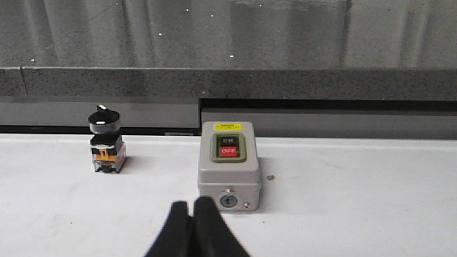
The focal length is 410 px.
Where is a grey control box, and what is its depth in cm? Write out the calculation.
Pixel: (229, 167)
Edge pixels: (199, 166), (258, 166)
Span in pixels = 258 - 199 = 59 px
Actual span ≈ 5.5 cm
Depth = focal length · actual span / span in pixels = 410 · 5.5 / 59 = 38.2 cm
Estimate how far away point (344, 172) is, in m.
0.451
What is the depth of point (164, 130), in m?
0.550
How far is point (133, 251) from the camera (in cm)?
35.6
